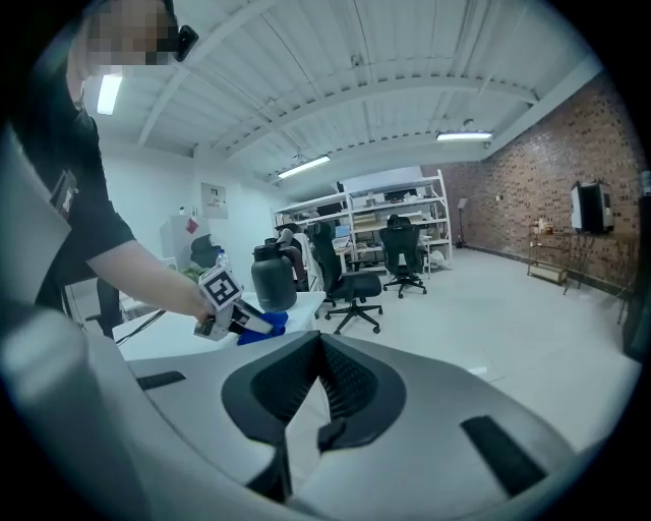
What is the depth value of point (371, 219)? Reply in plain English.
The range from the camera to point (371, 219) is 3.12 metres.

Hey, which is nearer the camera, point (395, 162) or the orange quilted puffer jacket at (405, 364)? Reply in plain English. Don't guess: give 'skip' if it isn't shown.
skip

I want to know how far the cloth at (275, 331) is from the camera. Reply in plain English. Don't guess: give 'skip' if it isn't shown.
The estimated depth of the cloth at (275, 331) from the camera is 0.35 metres.

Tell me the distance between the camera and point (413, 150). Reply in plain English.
From the look of it, point (413, 150) is 2.96 metres from the camera.

